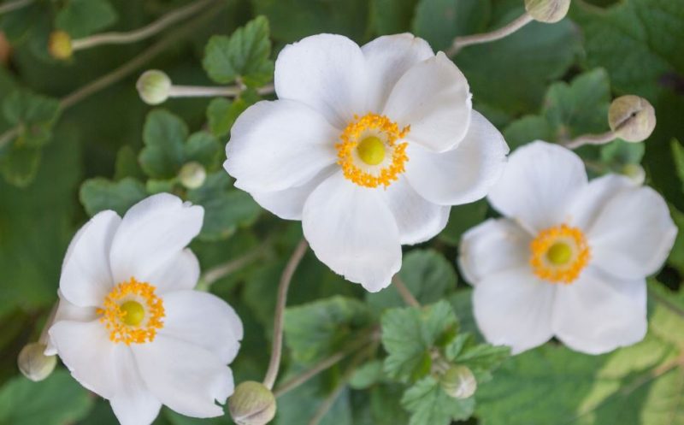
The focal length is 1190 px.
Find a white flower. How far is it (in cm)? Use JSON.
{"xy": [366, 150], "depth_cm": 29.9}
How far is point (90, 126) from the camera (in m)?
0.441
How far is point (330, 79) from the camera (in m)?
0.292
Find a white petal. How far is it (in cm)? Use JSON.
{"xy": [353, 232], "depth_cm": 30.0}
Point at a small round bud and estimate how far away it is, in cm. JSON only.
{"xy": [632, 118], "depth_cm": 29.3}
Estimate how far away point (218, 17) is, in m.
0.418
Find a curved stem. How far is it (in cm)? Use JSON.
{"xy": [280, 313], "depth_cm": 31.4}
